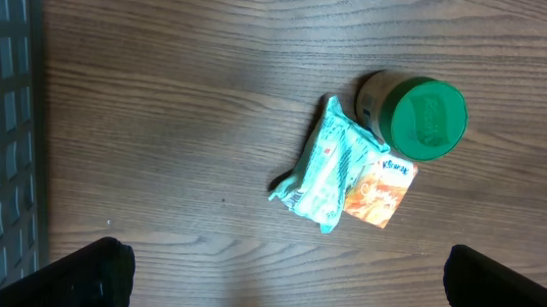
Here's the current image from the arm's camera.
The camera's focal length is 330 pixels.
gap fingertips the grey basket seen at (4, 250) - 9.8 in
